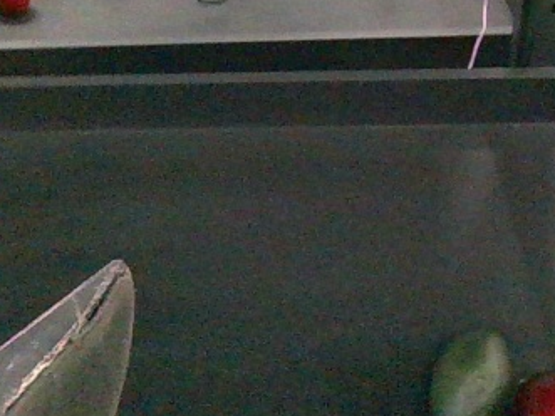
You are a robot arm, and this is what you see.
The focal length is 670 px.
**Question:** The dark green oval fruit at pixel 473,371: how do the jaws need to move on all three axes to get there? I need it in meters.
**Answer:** 0.083 m to the right, 0.336 m down and 0.275 m forward to get there.

